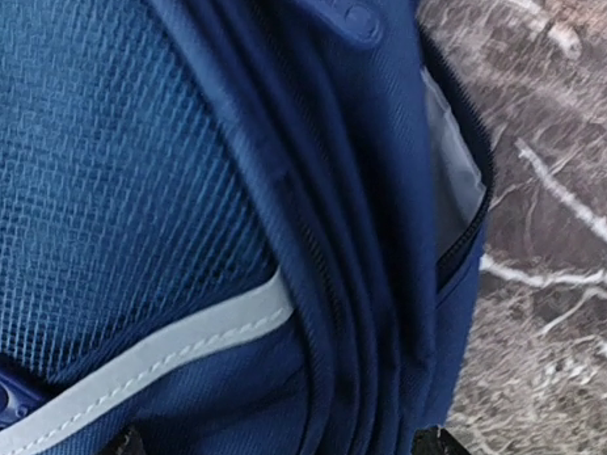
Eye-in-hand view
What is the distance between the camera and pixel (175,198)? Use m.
0.088 m.
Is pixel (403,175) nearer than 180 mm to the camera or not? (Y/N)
Y.
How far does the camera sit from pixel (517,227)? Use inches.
6.3 in.
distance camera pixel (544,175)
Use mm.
160 mm.
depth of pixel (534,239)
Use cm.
16.1 cm.
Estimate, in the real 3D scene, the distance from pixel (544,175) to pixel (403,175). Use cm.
8.4 cm.
